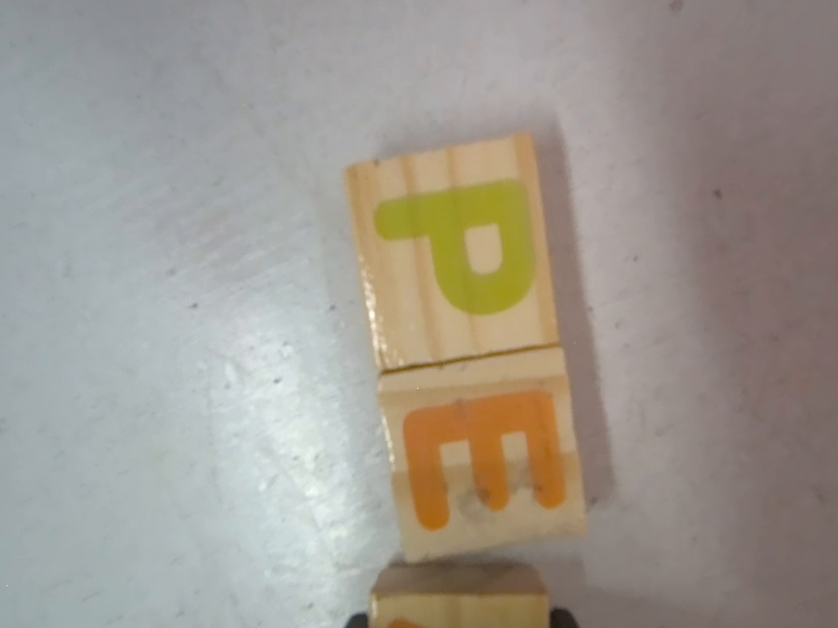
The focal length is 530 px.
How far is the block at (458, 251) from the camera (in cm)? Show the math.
True size: about 2.9 cm
Edges: (359, 268), (546, 237)
Apparent size = sqrt((546 - 359)^2 + (268 - 237)^2) = 190 px
Distance = focal length * true size / apparent size = 530 * 2.9 / 190 = 8.1 cm
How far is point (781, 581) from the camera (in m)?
0.098
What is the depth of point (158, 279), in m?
0.097
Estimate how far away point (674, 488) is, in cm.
9.7
